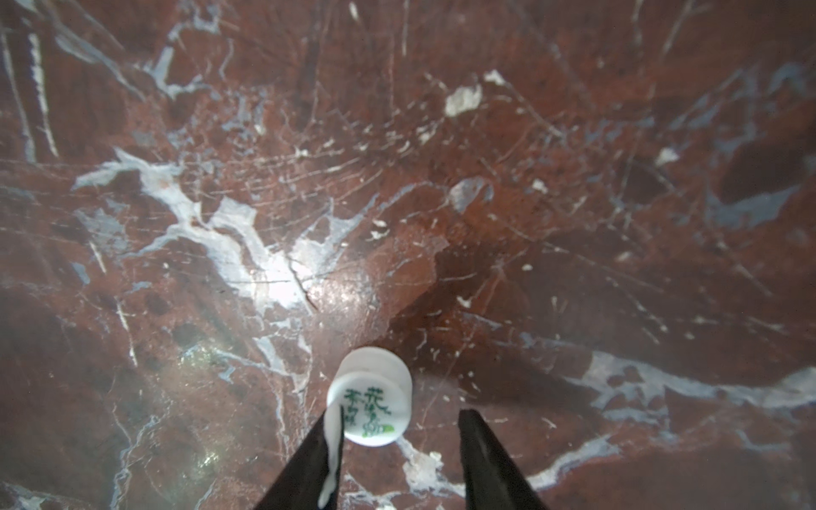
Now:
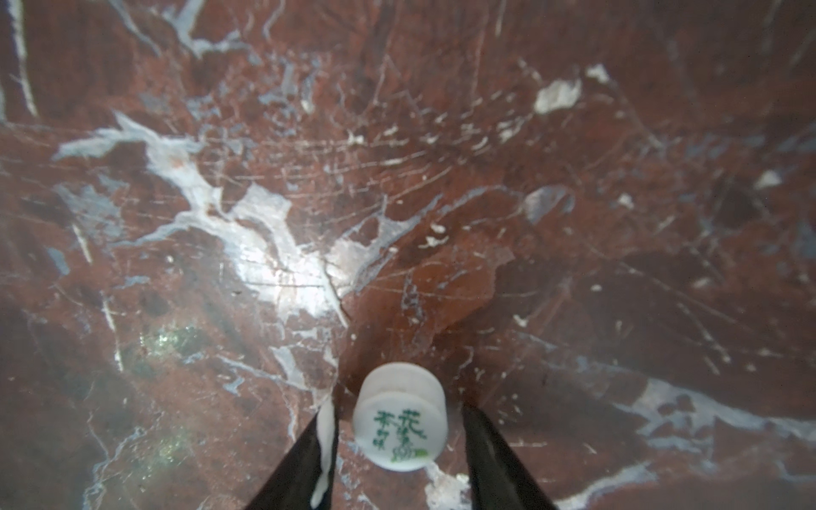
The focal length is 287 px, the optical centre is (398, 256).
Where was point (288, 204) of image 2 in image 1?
[254, 212]
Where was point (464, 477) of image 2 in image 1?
[438, 455]
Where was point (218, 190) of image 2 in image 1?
[198, 204]
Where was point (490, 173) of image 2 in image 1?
[416, 171]
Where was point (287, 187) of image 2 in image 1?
[252, 197]
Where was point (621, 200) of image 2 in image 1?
[535, 186]
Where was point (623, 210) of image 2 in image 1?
[538, 194]
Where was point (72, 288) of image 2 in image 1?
[92, 295]
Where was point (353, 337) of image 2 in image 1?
[321, 325]
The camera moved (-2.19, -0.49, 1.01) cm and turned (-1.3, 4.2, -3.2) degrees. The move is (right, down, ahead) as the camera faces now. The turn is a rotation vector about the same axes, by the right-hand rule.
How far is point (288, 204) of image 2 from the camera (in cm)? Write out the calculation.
Match in image 1: (254, 212)
Lens distortion: small
With the camera's turn undone = (254, 212) rotated by (1.3, -4.2, 3.2) degrees = (229, 194)
Disparity in x = 229 − 288 = -59 px
Pixels from centre = 229 − 398 = -169 px
Depth = (focal length × move right − pixels from centre × move ahead) / disparity = (287 × (-2.19) − (-169) × 1.01) / (-59) = (-628.53 − (-170.69)) / (-59) = -457.84 / (-59) = 7.8 cm
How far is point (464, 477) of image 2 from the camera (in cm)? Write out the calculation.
Match in image 1: (438, 455)
Lens distortion: small, but non-square pixels can throw off triangulation
Estimated depth ≈ 10.7 cm
